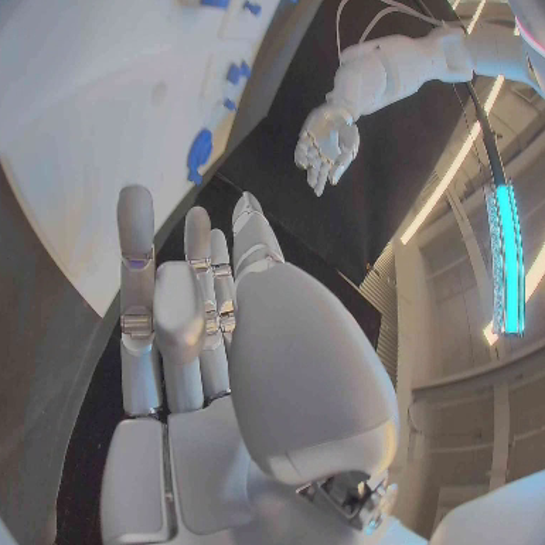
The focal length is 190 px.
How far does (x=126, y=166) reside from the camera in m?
0.142

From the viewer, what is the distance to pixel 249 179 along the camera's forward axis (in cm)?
96.5

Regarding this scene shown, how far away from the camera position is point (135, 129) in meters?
0.127

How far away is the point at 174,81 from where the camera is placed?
13.9 cm

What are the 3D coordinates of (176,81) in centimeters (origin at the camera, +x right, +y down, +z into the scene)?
(-9.4, -15.4, 14.0)

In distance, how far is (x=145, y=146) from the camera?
15.5cm

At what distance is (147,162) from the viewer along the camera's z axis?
175 mm

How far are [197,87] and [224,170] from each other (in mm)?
839

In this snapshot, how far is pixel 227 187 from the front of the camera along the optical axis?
97.6 centimetres

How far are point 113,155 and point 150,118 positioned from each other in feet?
0.158

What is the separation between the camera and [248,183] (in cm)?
97.8

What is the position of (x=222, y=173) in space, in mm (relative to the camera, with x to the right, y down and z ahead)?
(-267, -434, 970)

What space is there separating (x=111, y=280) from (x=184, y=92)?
0.212 m

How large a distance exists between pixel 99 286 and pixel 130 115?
0.545 feet

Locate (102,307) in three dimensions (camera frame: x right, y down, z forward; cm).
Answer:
(-23.5, 3.8, 20.0)

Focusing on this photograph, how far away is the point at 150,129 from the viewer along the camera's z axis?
14.9 cm
